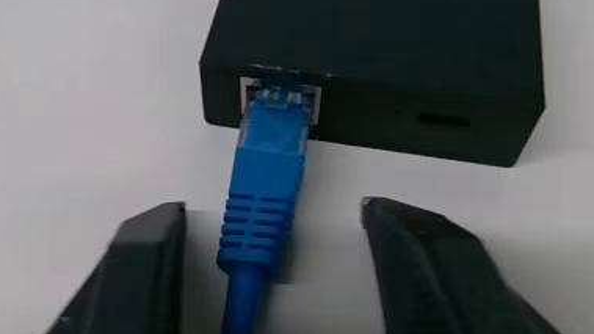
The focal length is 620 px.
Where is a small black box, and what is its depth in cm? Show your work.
Position in the image: (402, 13)
Opposite edges: (214, 19), (540, 46)
Size in the image = √((540 - 214)² + (46 - 19)²) = 327 px
True size ≈ 5.5 cm
Depth = focal length × true size / size in the image = 620 × 5.5 / 327 = 10.4 cm
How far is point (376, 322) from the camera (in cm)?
9.5
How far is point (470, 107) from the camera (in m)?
0.10
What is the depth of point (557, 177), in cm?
10.8
